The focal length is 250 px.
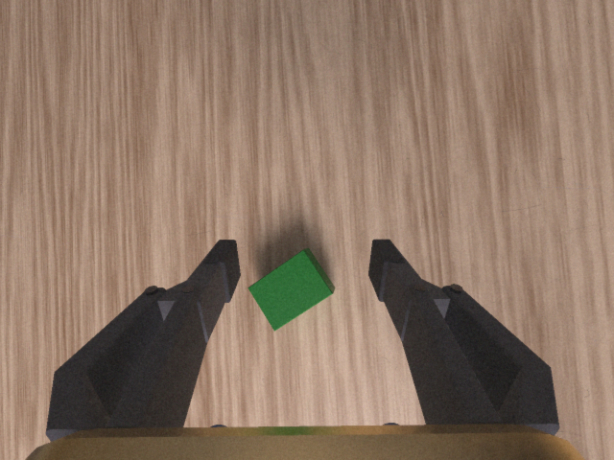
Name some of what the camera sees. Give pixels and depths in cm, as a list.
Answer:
- box [292, 288]: 23.2 cm

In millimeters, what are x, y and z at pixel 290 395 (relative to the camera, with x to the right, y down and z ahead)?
(-17, 171, 259)

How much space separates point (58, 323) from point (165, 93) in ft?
1.041

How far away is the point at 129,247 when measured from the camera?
300 mm

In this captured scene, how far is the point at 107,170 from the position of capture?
1.012 feet

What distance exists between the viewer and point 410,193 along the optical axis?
0.241 m

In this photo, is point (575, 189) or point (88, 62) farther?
point (88, 62)

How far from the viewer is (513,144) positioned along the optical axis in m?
0.225

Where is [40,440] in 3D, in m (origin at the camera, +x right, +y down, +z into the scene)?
(-0.338, 0.268, 0.318)

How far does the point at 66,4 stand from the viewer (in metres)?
0.327

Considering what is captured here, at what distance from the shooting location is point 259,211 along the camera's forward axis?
0.885 feet

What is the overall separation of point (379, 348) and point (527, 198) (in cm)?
19.1

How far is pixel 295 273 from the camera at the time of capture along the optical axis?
0.232 m

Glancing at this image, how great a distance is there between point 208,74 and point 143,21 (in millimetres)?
116

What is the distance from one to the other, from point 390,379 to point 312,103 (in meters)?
0.287

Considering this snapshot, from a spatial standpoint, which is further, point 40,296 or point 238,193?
point 40,296

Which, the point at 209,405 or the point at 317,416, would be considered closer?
the point at 317,416

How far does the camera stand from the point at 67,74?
324 mm
